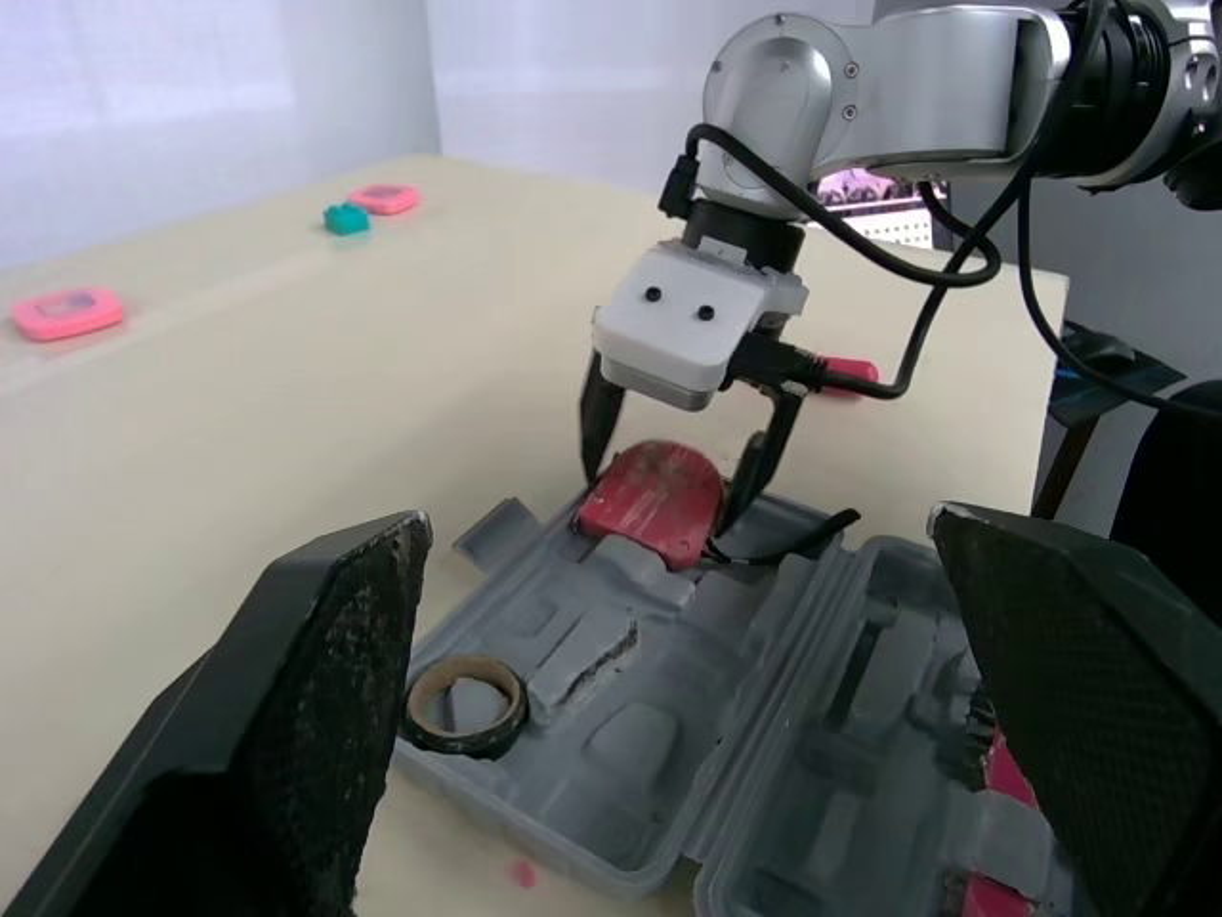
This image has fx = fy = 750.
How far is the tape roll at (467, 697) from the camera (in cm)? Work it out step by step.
Actual size ≈ 3.6 cm
Edges: (460, 754), (473, 655)
Size in pixels = √((473 − 460)² + (754 − 655)²) = 100 px
Depth = focal length × actual size / size in pixels = 750 × 3.6 / 100 = 27.0 cm
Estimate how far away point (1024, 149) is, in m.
0.25
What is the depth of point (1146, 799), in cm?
6.3
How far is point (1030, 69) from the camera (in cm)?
24.3
